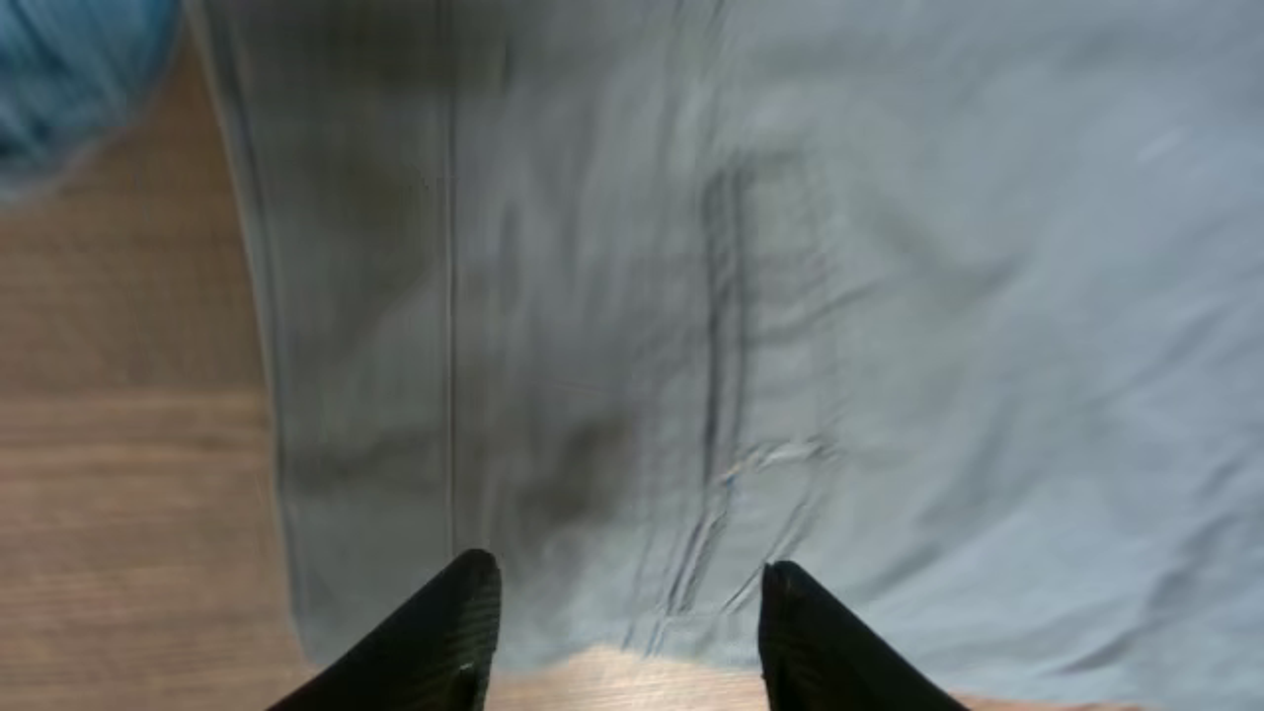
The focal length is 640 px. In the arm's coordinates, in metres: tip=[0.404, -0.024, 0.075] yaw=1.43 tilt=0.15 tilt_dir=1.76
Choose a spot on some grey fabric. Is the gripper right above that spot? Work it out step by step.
Grey fabric: at (757, 279)
Spot straight below the gripper: (587, 362)
Gap right in the picture ≈ 0.044 m
Gap up in the picture ≈ 0.021 m
Picture right, in the arm's axes = (cos(yaw), sin(yaw)) = (cos(1.43), sin(1.43)) = (0.140, 0.990)
Picture up, in the arm's axes = (-sin(yaw), cos(yaw)) = (-0.990, 0.140)
Move = gap right × picture right + gap up × picture up = 0.044 × (0.140, 0.990) + 0.021 × (-0.990, 0.140) = (-0.015, 0.046) m
New position = tip + move = (0.404, -0.024) + (-0.015, 0.046) = (0.389, 0.022) m
Length of the move = √((-0.015)² + 0.046²) = 0.048 m
Lined up (within 0.02 m)? 0.048 ≥ 0.02, so no
